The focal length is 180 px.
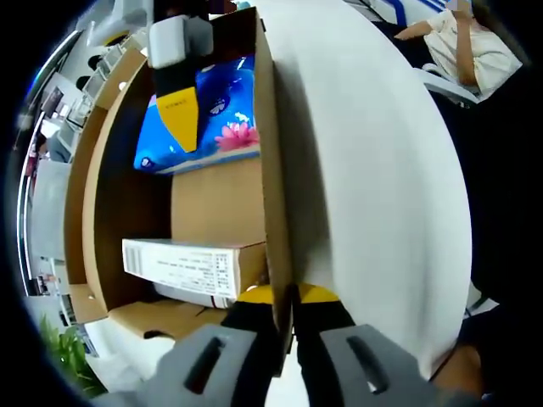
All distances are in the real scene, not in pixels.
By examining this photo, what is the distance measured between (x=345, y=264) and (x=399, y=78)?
0.782 ft

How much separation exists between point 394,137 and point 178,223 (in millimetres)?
240

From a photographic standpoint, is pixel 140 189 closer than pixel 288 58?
Yes

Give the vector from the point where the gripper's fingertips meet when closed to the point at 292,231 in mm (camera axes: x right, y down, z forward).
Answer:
(10, -30, 24)

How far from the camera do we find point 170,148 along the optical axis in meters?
0.116

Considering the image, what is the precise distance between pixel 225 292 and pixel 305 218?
0.089m

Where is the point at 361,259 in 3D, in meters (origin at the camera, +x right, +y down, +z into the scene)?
(0.066, 0.045, 0.136)

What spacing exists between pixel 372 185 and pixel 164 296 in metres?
0.226

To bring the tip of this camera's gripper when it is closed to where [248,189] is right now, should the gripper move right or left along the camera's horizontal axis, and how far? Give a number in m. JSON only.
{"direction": "left", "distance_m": 0.029}

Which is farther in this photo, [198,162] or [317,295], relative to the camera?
[198,162]

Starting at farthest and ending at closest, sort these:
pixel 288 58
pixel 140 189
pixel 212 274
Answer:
1. pixel 288 58
2. pixel 140 189
3. pixel 212 274

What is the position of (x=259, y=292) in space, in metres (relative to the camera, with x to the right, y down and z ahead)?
(-0.013, 0.046, 0.088)

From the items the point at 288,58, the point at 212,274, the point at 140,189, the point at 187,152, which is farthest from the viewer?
the point at 288,58

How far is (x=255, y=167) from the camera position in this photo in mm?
160

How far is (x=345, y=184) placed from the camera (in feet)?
0.481

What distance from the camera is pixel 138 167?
127mm

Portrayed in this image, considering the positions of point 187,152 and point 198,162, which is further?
point 198,162

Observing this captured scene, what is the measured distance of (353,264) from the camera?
13.7 cm

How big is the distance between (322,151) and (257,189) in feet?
0.223

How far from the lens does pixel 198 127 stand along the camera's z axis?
0.361ft

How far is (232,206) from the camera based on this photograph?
15.8 cm

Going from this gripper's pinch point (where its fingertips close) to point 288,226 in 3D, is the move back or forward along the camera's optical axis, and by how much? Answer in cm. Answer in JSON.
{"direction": "forward", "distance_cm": 2.5}

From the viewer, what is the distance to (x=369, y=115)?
151 millimetres

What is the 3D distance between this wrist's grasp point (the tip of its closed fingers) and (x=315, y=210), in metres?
0.061

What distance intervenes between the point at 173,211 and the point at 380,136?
228 mm

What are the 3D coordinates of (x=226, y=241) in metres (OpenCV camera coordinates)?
(-0.051, 0.031, 0.154)

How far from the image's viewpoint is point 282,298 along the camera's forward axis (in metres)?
0.087
